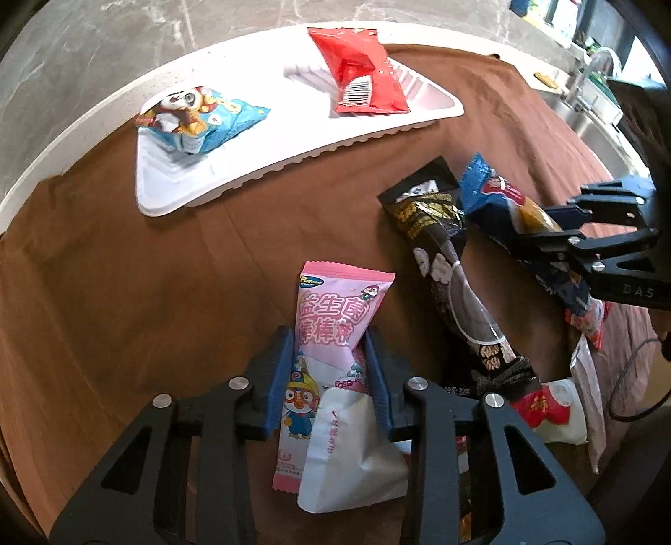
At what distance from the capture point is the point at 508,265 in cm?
15.7

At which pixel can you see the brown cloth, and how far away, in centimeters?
[126, 294], 14.3 centimeters

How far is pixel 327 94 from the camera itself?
0.800 ft

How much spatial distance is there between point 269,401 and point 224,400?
0.045ft

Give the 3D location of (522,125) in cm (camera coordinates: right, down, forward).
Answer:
(27.4, -20.2, 24.9)

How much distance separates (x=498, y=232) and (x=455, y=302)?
0.241ft

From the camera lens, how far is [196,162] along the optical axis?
0.186 meters

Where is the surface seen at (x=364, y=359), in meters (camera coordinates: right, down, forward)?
(0.015, 0.039, 0.105)

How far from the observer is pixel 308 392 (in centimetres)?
10.2

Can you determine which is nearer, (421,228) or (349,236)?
(421,228)

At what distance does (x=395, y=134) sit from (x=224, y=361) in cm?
22.3

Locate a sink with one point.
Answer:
[586, 116]

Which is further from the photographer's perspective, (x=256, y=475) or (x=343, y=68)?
(x=343, y=68)

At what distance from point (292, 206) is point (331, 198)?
2.7 cm

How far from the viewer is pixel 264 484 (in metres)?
0.100

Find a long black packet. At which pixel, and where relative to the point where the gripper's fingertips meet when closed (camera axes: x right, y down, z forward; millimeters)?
[445,259], offset (54, -39, -17)

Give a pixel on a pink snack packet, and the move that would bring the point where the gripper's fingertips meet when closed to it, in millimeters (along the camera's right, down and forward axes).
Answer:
[336, 319], offset (3, -13, -18)

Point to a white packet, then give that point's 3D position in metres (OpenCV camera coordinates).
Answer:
(352, 452), at (0.008, 0.067, 0.077)

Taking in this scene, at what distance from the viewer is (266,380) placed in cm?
8.0

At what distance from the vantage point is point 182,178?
0.574 ft

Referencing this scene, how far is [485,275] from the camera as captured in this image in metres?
0.153

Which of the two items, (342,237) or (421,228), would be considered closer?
(421,228)
